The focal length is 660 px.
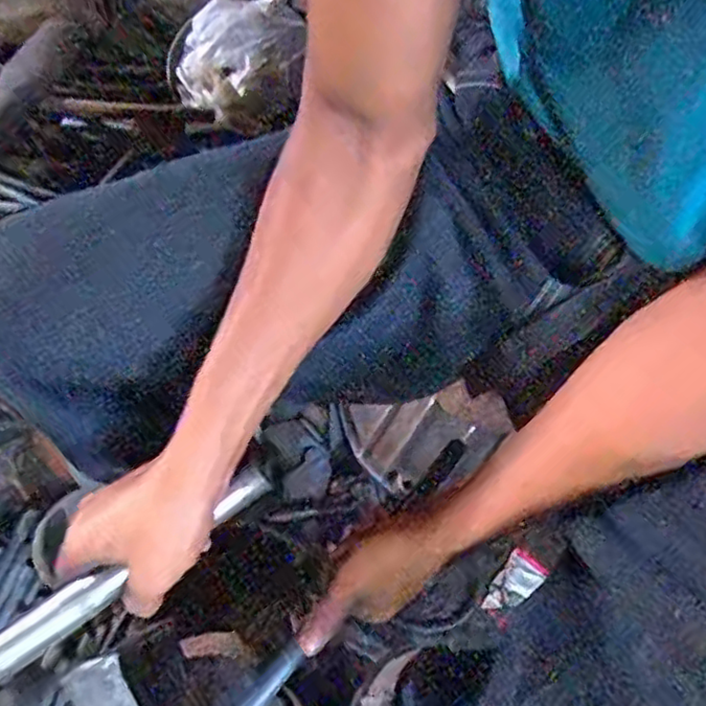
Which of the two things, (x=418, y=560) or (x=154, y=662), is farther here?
(x=154, y=662)

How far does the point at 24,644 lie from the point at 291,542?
43.5 centimetres

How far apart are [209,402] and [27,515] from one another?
0.548 meters

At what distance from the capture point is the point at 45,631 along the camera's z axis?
41.0 centimetres

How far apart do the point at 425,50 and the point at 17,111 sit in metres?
0.664

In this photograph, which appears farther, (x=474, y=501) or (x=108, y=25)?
(x=108, y=25)

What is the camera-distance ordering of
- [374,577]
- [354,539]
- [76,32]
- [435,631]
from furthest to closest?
[76,32] → [354,539] → [435,631] → [374,577]

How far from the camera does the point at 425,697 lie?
0.553 meters

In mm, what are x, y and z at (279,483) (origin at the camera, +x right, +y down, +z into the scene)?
(-94, 166, 846)

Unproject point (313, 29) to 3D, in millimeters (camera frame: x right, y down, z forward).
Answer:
(-21, -172, 342)

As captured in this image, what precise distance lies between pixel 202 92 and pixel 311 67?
0.570m

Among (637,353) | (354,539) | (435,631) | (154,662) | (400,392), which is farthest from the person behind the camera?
(354,539)

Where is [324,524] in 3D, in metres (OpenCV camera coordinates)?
(-0.035, 0.213, 0.828)

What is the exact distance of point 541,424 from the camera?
408 millimetres

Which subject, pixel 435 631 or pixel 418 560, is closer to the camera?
pixel 418 560

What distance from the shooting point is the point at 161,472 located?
396 mm

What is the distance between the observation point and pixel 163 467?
1.300 feet

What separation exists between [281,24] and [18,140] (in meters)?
0.378

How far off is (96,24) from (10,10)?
16.8 centimetres

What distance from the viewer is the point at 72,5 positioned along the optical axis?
0.981 m

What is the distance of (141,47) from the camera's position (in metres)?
1.143

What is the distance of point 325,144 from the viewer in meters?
0.370

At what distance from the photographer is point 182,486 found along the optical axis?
1.282 ft
